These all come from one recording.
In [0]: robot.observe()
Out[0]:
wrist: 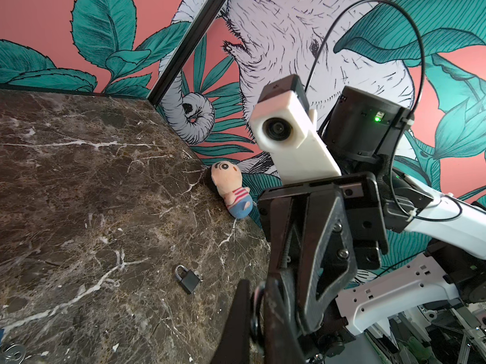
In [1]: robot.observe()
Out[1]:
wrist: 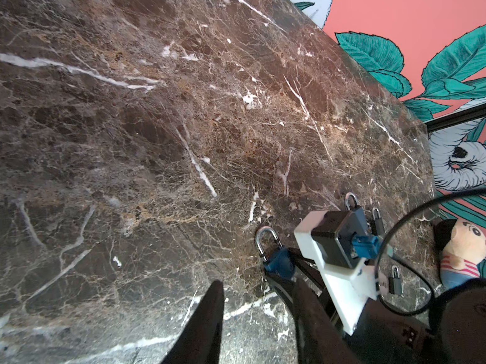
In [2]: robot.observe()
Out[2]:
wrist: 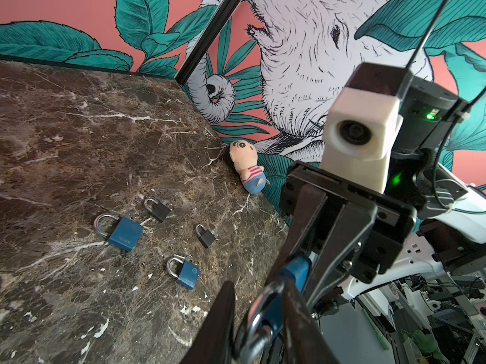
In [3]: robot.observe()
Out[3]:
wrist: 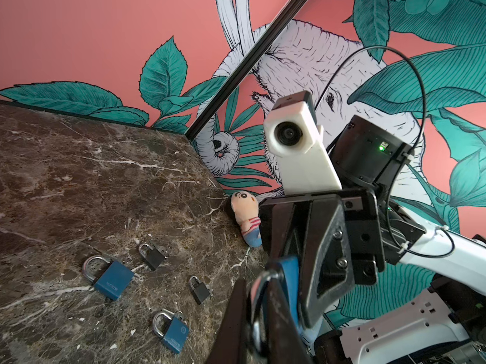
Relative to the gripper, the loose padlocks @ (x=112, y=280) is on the left.
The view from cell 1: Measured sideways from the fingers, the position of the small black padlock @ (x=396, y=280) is 28.0 cm right.
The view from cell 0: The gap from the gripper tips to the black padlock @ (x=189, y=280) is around 35.1 cm.
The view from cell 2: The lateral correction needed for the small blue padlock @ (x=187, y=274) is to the left.
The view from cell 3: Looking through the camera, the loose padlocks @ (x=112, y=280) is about 32.3 cm away.
